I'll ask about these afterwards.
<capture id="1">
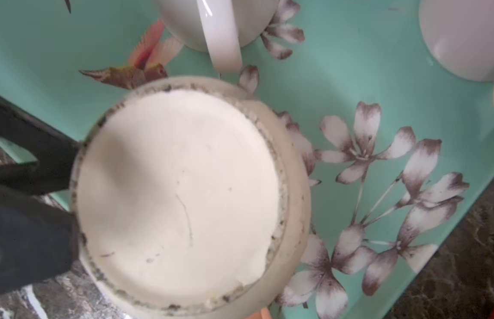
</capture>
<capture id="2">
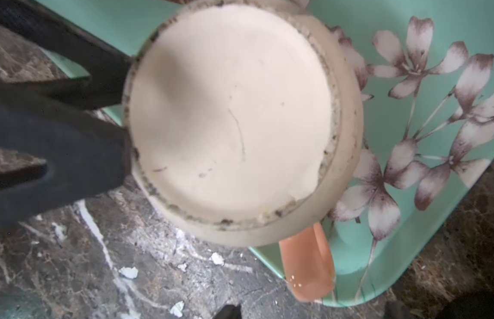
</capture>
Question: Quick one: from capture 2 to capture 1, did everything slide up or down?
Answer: down

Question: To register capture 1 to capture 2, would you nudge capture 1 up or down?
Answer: up

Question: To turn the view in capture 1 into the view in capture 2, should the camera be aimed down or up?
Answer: down

